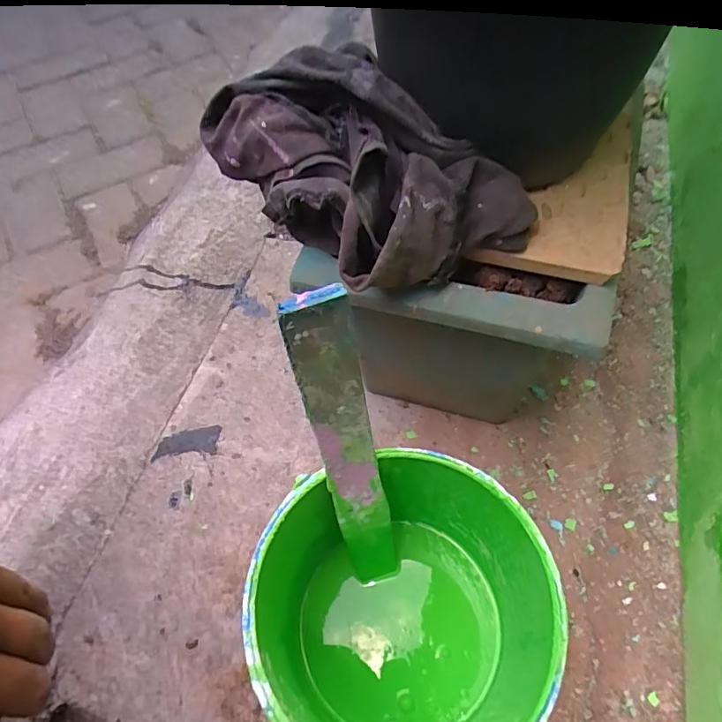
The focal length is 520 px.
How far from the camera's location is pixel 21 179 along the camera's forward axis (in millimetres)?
1049

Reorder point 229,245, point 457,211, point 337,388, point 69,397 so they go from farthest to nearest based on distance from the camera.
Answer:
point 229,245 > point 69,397 > point 457,211 > point 337,388

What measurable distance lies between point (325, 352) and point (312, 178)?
159mm

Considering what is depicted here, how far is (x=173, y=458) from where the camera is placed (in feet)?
1.86

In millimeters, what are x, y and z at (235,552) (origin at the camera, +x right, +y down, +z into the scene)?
(-122, 186, 503)

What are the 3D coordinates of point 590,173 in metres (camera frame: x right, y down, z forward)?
(0.186, -0.152, 0.419)

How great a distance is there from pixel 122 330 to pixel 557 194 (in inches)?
23.35

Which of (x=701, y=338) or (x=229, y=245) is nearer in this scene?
(x=701, y=338)

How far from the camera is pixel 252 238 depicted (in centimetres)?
77.0

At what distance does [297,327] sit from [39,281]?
85.2 centimetres

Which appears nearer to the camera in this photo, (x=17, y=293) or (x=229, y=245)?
(x=229, y=245)

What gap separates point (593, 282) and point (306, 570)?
311mm

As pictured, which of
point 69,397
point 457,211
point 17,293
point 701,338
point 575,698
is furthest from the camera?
point 17,293

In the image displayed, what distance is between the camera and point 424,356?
1.644 ft

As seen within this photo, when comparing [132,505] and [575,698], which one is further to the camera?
[132,505]

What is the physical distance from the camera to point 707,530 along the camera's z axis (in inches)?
17.21

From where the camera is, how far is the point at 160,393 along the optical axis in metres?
0.63

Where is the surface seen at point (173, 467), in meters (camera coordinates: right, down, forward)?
(-0.204, 0.116, 0.562)

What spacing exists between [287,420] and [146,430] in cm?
16.8

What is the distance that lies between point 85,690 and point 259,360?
0.36m

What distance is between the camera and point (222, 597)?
0.49 metres

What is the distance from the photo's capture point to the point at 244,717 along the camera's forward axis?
1.436ft

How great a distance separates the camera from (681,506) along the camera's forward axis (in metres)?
0.49
